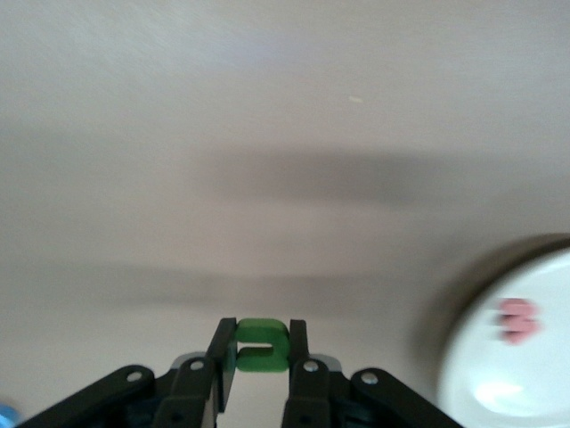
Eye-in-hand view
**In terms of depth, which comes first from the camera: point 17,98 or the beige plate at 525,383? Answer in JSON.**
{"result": "point 17,98"}

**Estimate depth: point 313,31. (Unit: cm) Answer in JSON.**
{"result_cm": 18.5}

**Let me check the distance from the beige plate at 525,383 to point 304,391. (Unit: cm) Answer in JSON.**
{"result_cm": 25.3}

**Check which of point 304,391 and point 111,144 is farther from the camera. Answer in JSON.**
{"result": "point 111,144"}

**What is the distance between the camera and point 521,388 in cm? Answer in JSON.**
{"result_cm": 26.6}

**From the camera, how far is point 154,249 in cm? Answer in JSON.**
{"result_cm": 22.0}

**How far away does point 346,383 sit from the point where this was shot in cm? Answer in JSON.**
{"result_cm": 11.4}

